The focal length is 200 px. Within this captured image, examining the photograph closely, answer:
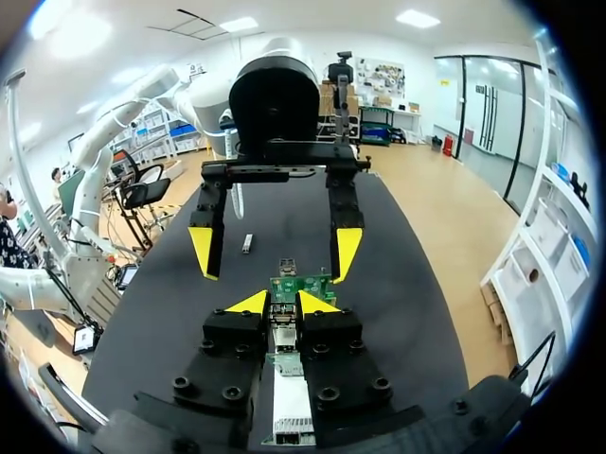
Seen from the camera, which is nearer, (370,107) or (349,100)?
(349,100)

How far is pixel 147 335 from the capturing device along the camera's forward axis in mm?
251

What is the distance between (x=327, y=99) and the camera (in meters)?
2.71

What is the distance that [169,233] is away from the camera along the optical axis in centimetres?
49.5

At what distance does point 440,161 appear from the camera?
2713 mm

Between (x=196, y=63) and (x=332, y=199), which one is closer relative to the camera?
(x=332, y=199)

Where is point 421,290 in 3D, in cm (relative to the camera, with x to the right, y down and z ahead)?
(24.4, 13.1, 29.5)

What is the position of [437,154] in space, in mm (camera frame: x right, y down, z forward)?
(2901, -1296, 2976)

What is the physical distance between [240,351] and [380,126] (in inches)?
154.57

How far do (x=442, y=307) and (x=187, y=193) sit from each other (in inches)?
107.92

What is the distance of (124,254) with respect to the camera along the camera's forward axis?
1363 mm

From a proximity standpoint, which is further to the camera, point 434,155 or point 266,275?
point 434,155

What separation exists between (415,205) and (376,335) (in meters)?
1.89

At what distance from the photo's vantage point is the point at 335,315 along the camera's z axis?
0.08 metres

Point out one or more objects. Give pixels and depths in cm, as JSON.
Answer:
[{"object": "slim silver optical module", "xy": [248, 243], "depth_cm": 43.2}]

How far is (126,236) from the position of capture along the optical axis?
1.74 metres

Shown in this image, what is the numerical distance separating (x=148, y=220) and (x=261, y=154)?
7.393 feet

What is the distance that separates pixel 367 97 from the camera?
317.1 cm
